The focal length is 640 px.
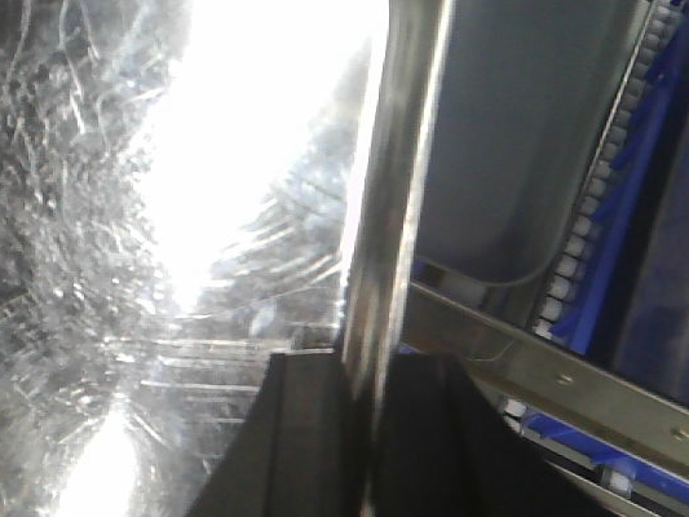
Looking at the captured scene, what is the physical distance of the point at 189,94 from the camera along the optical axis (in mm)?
154

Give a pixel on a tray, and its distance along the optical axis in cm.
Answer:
(113, 220), 16.1 cm

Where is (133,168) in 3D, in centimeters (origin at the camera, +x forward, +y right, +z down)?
(15.8, -5.2, -2.2)

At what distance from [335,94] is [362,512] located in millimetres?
97

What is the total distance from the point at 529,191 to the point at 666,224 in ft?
0.202

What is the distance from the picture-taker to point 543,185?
1.014ft

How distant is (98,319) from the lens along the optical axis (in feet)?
0.540

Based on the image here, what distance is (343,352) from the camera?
143 mm

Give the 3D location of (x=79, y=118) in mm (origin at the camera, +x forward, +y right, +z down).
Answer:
(158, -65, -35)

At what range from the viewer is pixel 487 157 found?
312 mm

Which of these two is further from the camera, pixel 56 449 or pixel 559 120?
pixel 559 120

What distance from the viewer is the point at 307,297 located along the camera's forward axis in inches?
6.07

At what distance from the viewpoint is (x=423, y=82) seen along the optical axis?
0.136 m

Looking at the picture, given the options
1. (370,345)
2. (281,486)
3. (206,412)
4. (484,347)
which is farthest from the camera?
(484,347)

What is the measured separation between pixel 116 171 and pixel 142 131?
1.2cm

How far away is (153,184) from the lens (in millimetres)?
158

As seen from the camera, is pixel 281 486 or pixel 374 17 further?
pixel 374 17
